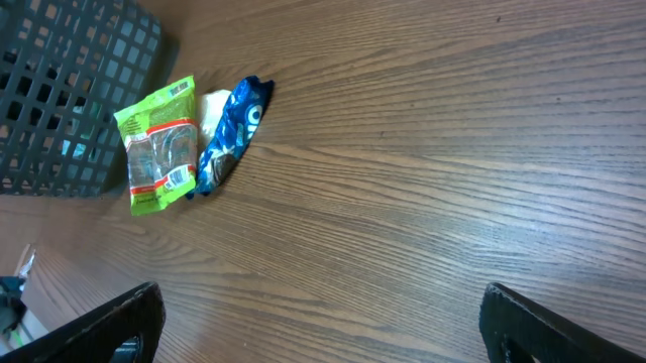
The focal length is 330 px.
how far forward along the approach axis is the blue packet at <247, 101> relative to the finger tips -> roughly 35.7 centimetres
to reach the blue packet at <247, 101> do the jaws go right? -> no
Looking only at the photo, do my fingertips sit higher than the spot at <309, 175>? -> no
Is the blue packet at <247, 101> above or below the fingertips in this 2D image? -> above
